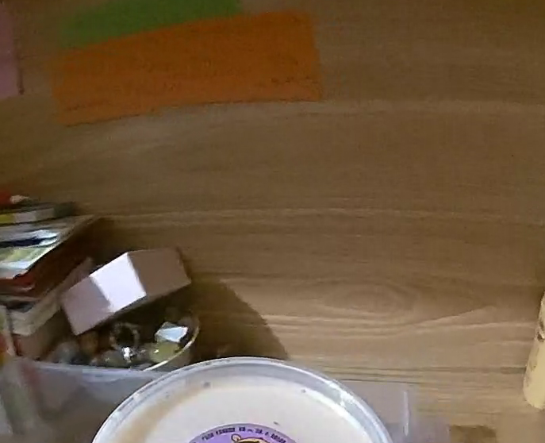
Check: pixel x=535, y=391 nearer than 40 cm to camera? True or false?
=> true
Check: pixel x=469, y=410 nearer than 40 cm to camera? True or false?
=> true
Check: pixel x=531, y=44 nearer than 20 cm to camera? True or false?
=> false
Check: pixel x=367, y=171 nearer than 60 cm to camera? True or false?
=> true
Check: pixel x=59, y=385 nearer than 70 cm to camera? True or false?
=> true
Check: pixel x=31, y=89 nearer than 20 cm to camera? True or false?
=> false
